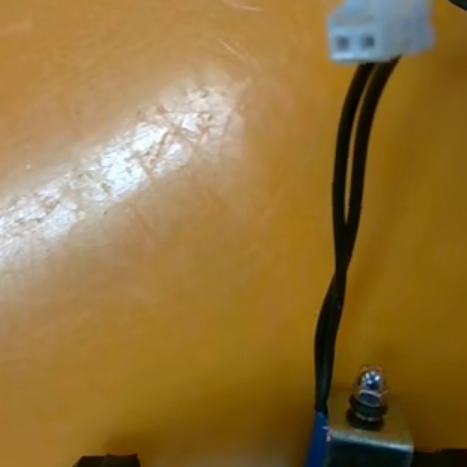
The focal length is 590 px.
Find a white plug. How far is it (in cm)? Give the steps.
Pixel: (384, 20)
Endpoints: (327, 24), (427, 17)
Size in pixels = √((427 − 327)² + (24 − 17)²) = 100 px
Physical size ≈ 1.6 cm
Distance from the camera = focal length × physical size / size in pixels = 590 × 1.6 / 100 = 9.4 cm
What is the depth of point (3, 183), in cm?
10.0
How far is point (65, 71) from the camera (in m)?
0.10
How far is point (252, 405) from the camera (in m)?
0.10
